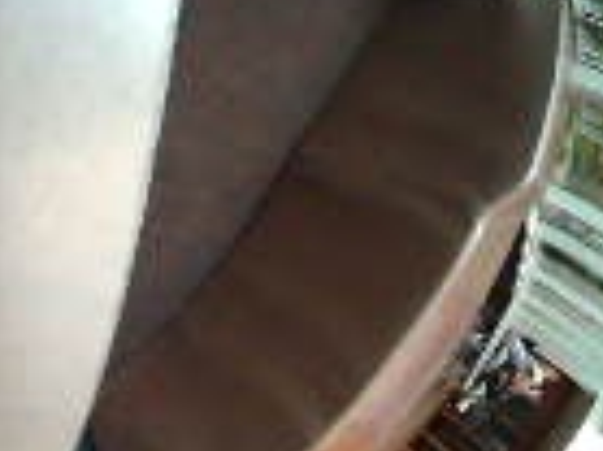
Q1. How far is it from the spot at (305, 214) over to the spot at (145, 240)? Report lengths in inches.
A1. Around 12.8 in, point to point.

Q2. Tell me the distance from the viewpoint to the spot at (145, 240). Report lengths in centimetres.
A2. 59.2 cm or so.

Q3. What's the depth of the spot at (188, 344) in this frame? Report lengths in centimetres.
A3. I'd estimate 63.5 cm.

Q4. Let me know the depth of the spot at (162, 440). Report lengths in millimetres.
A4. About 518 mm.

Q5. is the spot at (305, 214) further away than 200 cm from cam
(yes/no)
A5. no

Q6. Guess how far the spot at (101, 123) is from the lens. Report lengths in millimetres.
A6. It's roughly 68 mm from the lens.

